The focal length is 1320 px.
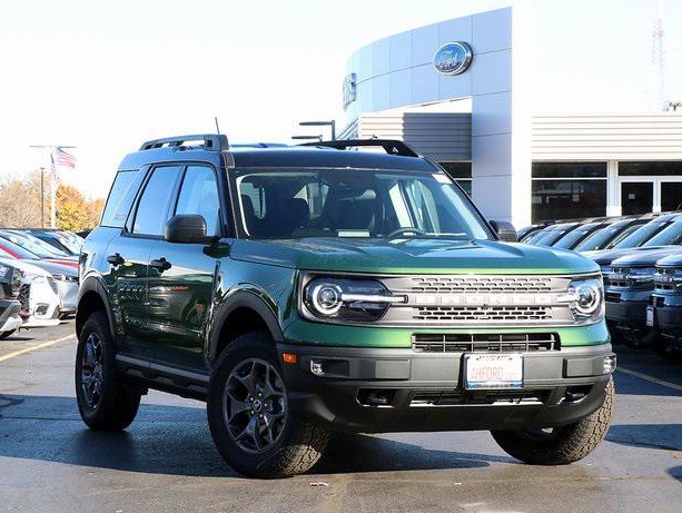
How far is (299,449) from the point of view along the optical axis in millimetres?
7066

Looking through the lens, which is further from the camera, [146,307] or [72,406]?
[72,406]

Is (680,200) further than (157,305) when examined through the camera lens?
Yes

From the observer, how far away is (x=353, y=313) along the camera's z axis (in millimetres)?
6895

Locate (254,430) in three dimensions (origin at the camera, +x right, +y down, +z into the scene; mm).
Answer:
(-480, 960, 7297)

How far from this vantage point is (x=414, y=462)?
8088 mm

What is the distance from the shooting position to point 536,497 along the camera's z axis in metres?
6.95

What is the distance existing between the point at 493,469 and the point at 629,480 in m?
0.83

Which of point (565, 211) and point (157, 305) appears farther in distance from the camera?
point (565, 211)

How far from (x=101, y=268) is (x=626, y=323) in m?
7.29

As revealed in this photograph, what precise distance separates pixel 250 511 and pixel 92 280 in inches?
142

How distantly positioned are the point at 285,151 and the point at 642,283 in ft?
24.9

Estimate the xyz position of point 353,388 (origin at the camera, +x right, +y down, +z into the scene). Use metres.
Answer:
(0.06, 0.68, 6.75)

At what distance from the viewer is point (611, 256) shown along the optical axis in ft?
54.8

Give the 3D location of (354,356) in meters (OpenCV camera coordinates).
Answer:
(0.07, 0.51, 6.74)

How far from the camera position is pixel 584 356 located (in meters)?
7.13

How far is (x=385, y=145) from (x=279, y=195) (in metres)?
1.31

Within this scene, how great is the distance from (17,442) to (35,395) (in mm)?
2872

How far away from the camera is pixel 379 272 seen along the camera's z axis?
271 inches

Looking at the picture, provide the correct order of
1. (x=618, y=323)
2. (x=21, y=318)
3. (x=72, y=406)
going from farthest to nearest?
(x=21, y=318), (x=618, y=323), (x=72, y=406)

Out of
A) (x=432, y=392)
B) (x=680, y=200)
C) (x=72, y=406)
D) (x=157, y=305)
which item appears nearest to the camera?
(x=432, y=392)

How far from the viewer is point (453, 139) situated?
43.5 meters

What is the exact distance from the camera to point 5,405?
10910 mm
